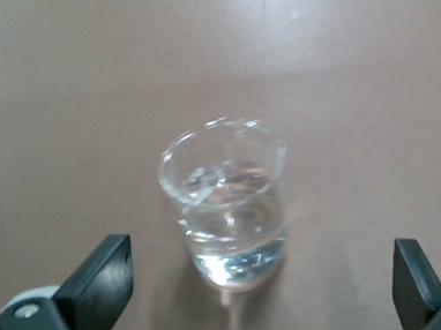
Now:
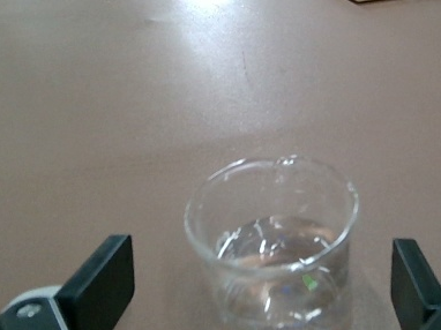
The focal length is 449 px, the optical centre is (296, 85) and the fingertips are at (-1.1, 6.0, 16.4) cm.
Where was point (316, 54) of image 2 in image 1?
out of view
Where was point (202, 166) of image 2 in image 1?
[210, 101]
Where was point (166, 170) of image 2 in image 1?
[180, 101]
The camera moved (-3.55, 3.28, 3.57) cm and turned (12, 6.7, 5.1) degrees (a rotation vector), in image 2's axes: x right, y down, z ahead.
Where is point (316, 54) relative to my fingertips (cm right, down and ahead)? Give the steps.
Same point in image 1: out of view, so can't triangulate
Estimated depth ≈ 38.2 cm
Right of the camera = (x − centre x) × depth / focal length = (316 − 296) × 38.2 / 449 = 1.7 cm
Down from the camera = (y − centre y) × depth / focal length = (54 − 85) × 38.2 / 449 = -2.6 cm
Offset = (right, down, depth) − fingertips = (1.7, -2.6, 38.2) − (-1.1, 6.0, 16.4) = (2.8, -8.6, 21.8) cm
Would the fingertips close on that exact spot? no
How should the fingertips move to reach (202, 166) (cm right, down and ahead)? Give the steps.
Same point in image 1: (210, 101)
Lens distortion: small
Without the rotation = (210, 101) rotated by (-12, -6.7, -5.1) degrees = (156, 210)
Shift in x = 156 − 202 = -46 px
Pixels from centre = 156 − 296 = -140 px
Depth = (focal length × move right − pixels from centre × move ahead) / shift = (449 × (-3.55) − (-140) × 3.57) / (-46) = (-1593.95 − (-499.8)) / (-46) = -1094.15 / (-46) = 23.8 cm
Right of the camera = (x − centre x) × depth / focal length = (202 − 296) × 23.8 / 449 = -5.0 cm
Down from the camera = (y − centre y) × depth / focal length = (166 − 85) × 23.8 / 449 = 4.3 cm
Offset = (right, down, depth) − fingertips = (-5.0, 4.3, 23.8) − (-1.1, 6.0, 16.4) = (-3.9, -1.7, 7.4) cm
Would the fingertips close on that exact spot? no
